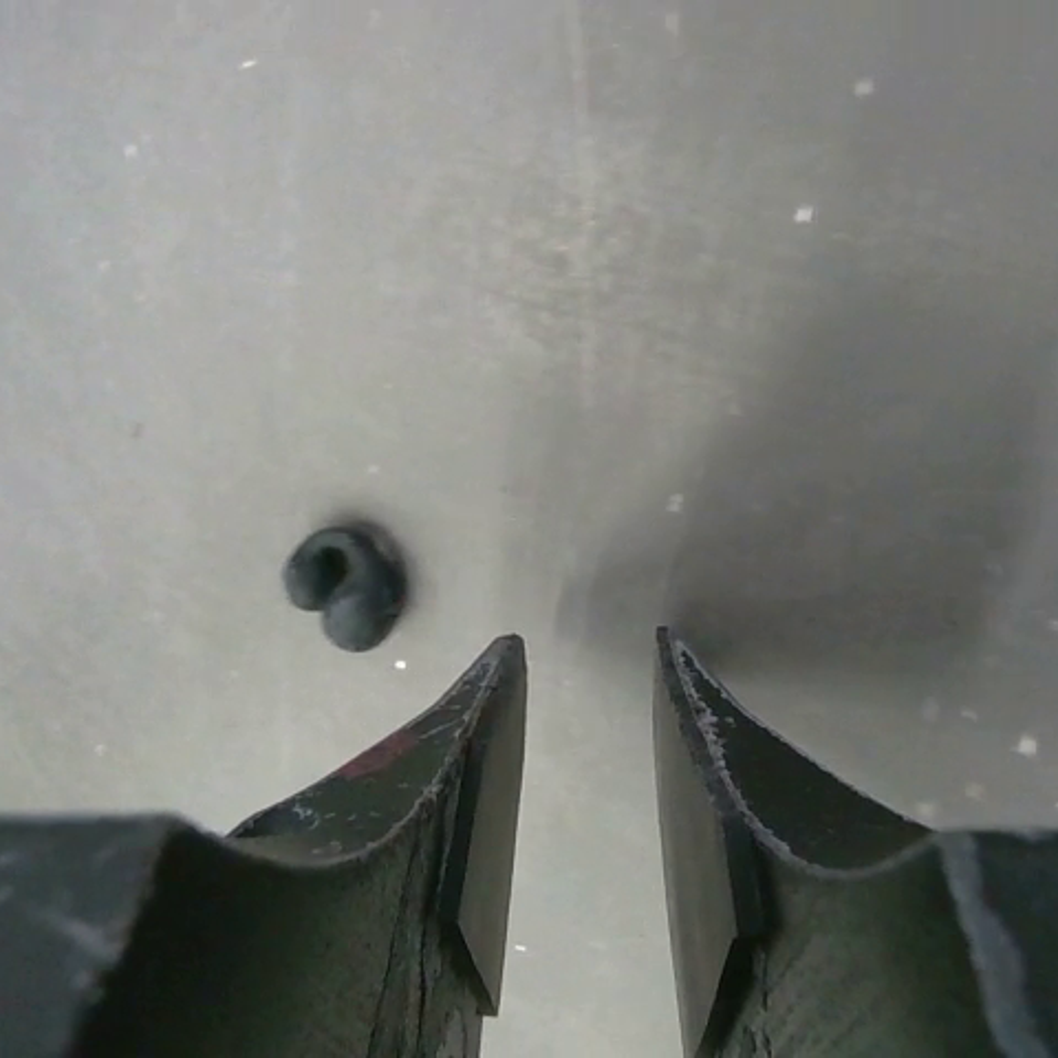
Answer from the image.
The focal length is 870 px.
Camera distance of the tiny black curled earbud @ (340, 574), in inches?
6.8
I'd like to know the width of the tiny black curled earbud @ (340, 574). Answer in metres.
0.025
